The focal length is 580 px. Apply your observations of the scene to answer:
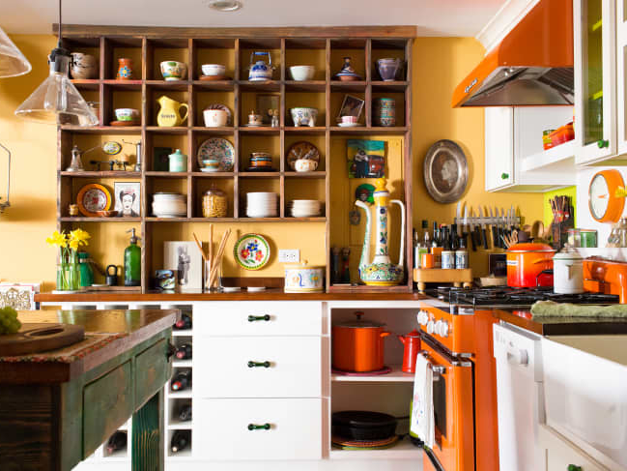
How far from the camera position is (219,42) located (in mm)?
3565

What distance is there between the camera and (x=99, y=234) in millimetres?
3656

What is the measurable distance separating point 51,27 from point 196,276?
1.76m

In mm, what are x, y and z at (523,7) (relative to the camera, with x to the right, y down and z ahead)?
(1081, -1176, 3025)

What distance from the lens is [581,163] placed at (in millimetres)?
2339

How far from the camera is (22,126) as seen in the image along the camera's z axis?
3.64m

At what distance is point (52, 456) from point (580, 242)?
267cm

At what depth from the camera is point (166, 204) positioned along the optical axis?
3450 millimetres

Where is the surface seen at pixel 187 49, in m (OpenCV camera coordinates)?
(-0.80, -1.18, 3.68)

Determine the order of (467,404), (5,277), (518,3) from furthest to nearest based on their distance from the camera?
(5,277) > (518,3) > (467,404)

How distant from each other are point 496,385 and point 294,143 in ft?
6.48

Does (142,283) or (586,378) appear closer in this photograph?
(586,378)

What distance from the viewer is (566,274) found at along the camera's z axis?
247cm

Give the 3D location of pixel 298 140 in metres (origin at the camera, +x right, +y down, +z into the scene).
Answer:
(-0.10, -0.60, 3.71)

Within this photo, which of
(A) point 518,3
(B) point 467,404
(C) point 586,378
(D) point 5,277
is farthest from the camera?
(D) point 5,277

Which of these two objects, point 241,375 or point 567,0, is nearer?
point 567,0

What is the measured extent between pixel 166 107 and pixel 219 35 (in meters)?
0.54

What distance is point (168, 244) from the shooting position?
3.64 meters

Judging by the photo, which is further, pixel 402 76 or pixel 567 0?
pixel 402 76

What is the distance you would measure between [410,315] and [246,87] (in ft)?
5.77

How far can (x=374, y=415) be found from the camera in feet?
11.4

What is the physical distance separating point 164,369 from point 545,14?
2.12 m

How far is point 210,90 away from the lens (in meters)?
3.66
